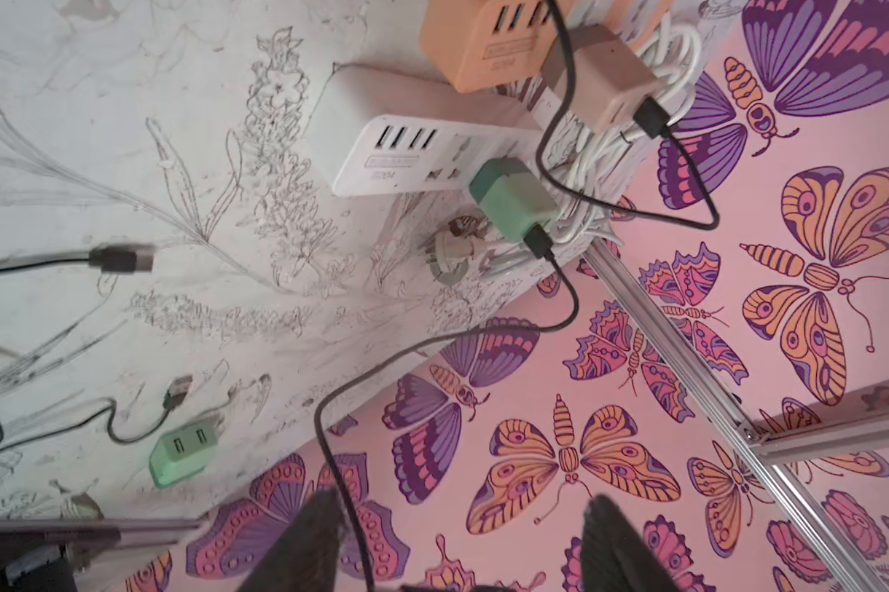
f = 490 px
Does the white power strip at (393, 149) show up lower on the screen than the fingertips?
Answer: no
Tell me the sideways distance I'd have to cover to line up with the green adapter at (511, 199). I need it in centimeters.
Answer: right by 2.9cm
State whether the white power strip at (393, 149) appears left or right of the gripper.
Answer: left
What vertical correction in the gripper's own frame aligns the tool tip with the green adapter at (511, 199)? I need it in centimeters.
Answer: down by 2.4cm
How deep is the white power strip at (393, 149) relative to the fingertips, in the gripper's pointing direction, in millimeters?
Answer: 168mm
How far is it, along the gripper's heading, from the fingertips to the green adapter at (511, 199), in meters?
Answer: 0.217m
